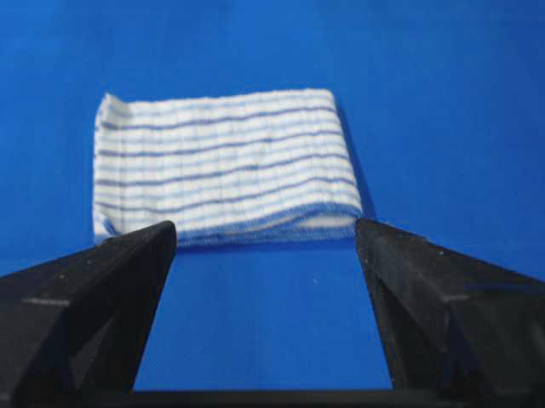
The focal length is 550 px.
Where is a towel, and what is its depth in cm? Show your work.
Position in the image: (266, 232)
Edges: (92, 171), (353, 165)
Span in pixels = √((353 - 92)² + (171 - 165)²) = 261 px
True span ≈ 17.7 cm
Depth = focal length × true span / span in pixels = 550 × 17.7 / 261 = 37.3 cm
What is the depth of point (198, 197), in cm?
36.5
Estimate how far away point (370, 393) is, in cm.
7.3
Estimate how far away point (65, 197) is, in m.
0.369
